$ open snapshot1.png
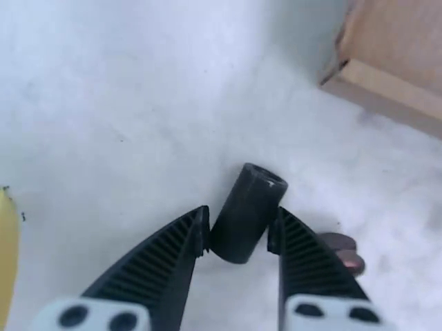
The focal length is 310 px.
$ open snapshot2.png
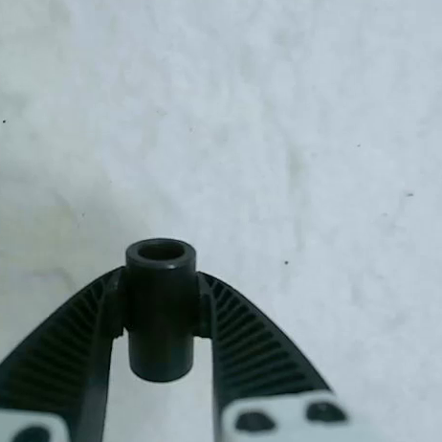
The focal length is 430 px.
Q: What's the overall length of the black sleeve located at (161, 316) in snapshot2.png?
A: ~4.1 cm
